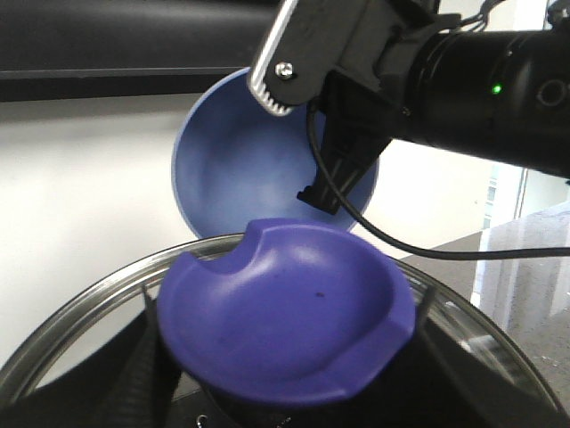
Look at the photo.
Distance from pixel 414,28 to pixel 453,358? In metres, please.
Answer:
0.154m
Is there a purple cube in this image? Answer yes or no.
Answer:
No
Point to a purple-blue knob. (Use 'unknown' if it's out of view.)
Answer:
289,325
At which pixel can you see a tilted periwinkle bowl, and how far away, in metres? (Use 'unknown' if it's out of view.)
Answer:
241,168, 0.337m
